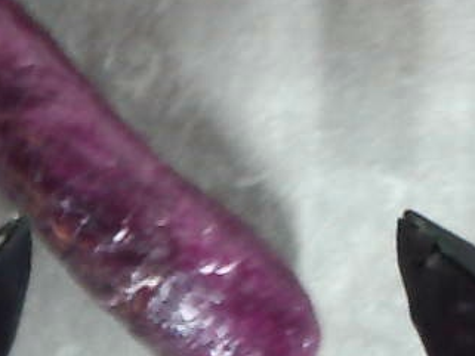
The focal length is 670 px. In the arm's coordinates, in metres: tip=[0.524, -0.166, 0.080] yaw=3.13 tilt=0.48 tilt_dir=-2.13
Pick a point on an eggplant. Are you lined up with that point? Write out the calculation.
Eggplant: pixel (65, 145)
Spot straight below the gripper: (193, 223)
Error right in the picture ~ -0.028 m
Error up in the picture ~ 0.018 m
Picture right, in the arm's axes = (cos(yaw), sin(yaw)) = (cos(3.13), sin(3.13)) = (-1.000, 0.012)
Picture up, in the arm's axes = (-sin(yaw), cos(yaw)) = (-0.012, -1.000)
Move = error right * picture right + error up * picture up = -0.028 * (-1.000, 0.012) + 0.018 * (-0.012, -1.000) = (0.028, -0.018) m
Target = tip + move = (0.524, -0.166) + (0.028, -0.018) = (0.552, -0.184) m
Distance to move = sqrt(0.028**2 + (-0.018)**2) = 0.033 m
Lined up (within 0.02 m)? 0.033 >= 0.02, so no
